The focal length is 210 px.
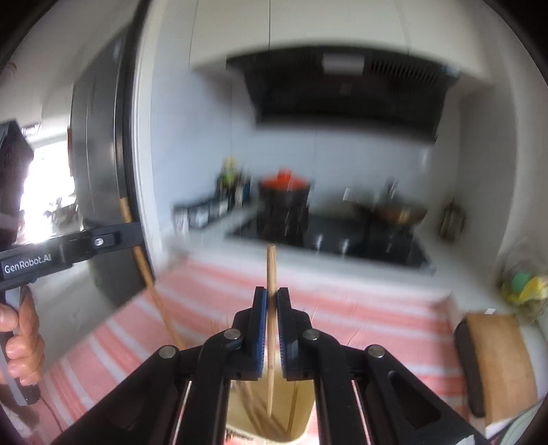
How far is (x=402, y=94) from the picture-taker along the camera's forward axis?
57.5 cm

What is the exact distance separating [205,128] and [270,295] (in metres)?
0.983

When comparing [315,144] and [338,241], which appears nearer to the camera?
[338,241]

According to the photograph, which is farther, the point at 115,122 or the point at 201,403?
the point at 115,122

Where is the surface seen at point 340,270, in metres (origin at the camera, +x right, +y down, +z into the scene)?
(0.200, 0.095, 0.571)

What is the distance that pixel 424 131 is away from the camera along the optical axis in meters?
0.652

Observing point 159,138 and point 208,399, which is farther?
point 159,138

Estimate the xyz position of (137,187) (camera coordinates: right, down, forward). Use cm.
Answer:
(-46.8, -17.4, 62.4)

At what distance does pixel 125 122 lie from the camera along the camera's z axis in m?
0.541

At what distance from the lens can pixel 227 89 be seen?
93.2cm

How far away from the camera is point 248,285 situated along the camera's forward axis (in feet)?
1.935

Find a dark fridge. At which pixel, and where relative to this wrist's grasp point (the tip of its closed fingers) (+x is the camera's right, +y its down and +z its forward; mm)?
[102, 153], offset (-762, -413, 545)

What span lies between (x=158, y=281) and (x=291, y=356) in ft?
2.055

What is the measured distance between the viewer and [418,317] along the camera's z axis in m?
0.432

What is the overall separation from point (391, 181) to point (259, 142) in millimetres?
713

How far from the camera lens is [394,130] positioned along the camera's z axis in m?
0.720

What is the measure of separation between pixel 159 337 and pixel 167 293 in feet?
0.547

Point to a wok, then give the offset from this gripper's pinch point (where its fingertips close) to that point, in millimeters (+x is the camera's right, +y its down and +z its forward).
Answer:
(400, 212), offset (423, -117, 457)

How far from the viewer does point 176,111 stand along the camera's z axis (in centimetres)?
68.0

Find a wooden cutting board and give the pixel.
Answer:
(497,359)
